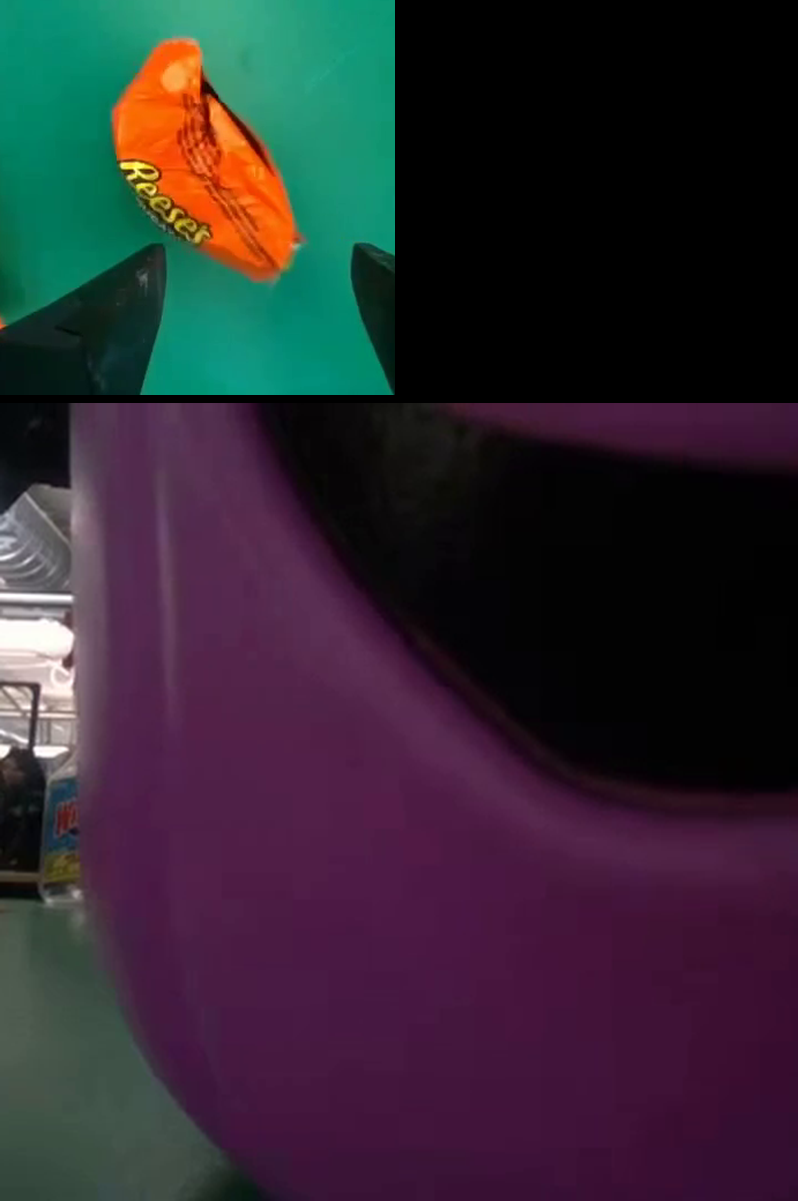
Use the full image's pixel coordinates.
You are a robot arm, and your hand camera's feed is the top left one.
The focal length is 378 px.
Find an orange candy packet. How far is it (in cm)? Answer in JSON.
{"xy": [201, 165], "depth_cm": 10.2}
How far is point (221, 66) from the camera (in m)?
0.116
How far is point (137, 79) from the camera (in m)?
0.104
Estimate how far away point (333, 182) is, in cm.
13.4
